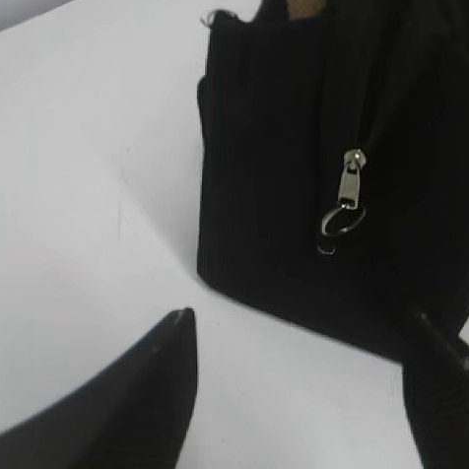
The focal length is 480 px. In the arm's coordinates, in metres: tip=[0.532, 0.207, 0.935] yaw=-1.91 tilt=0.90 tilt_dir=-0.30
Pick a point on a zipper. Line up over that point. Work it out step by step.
Zipper: at (347, 193)
Spot straight below the gripper: (309, 431)
Gap right in the image ≈ 0.019 m
Gap up in the image ≈ 0.084 m
Image right, in the arm's axes = (cos(yaw), sin(yaw)) = (cos(-1.91), sin(-1.91)) = (-0.333, -0.943)
Image up, in the arm's axes = (-sin(yaw), cos(yaw)) = (0.943, -0.333)
Move = gap right · image right + gap up · image up = 0.019 · (-0.333, -0.943) + 0.084 · (0.943, -0.333) = (0.073, -0.046) m
New position = tip + move = (0.532, 0.207) + (0.073, -0.046) = (0.605, 0.161) m
Distance to move = √(0.073² + (-0.046)²) = 0.086 m
Lined up to begin with (within 0.02 m)? 0.086 ≥ 0.02, so no
